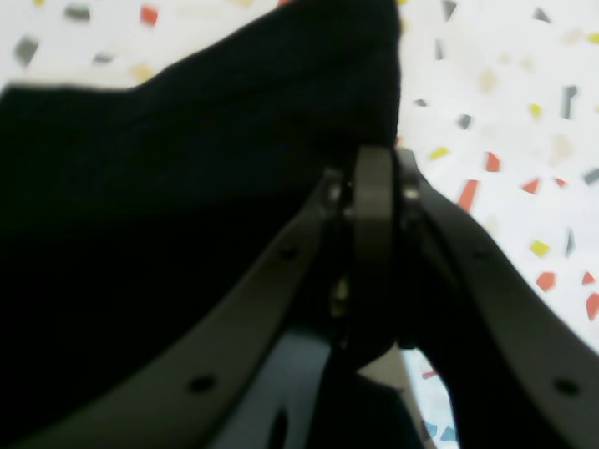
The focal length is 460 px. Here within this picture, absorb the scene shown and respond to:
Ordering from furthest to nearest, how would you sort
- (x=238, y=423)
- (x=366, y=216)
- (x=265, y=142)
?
1. (x=265, y=142)
2. (x=366, y=216)
3. (x=238, y=423)

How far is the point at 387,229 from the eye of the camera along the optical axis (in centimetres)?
9.7

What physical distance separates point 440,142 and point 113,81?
0.134 m

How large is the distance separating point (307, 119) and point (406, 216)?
0.085 meters

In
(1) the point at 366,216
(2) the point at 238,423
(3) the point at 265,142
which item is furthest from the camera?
(3) the point at 265,142

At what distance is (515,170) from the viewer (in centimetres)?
18.5

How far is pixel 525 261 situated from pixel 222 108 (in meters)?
0.139

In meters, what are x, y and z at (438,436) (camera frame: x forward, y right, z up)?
(0.182, 0.058, -0.088)

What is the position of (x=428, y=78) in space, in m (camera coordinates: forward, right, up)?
(0.187, 0.055, 0.062)

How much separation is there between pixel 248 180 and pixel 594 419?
0.466ft

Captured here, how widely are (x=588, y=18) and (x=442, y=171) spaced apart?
0.305 feet

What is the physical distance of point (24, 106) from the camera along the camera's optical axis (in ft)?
0.650

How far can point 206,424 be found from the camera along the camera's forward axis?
0.177 feet

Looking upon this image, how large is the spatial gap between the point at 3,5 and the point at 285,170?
0.444 feet

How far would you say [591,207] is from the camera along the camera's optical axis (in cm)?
18.1

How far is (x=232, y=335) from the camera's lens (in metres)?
0.069

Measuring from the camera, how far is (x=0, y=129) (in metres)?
0.197

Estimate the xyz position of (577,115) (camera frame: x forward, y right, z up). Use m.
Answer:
(0.181, 0.121, 0.048)

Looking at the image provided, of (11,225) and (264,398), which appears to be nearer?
(264,398)

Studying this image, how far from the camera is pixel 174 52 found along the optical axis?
0.197 m

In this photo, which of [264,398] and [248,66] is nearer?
[264,398]

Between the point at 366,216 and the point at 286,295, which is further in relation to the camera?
the point at 366,216

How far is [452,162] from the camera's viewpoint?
188mm
